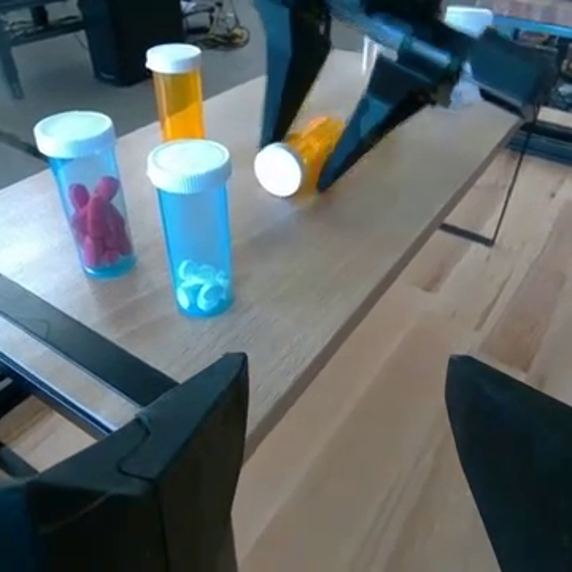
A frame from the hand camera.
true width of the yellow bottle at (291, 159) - 2.6 centimetres
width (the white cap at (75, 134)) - 2.7 centimetres
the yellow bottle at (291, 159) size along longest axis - 4.7 centimetres
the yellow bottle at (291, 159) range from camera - 25.4 centimetres
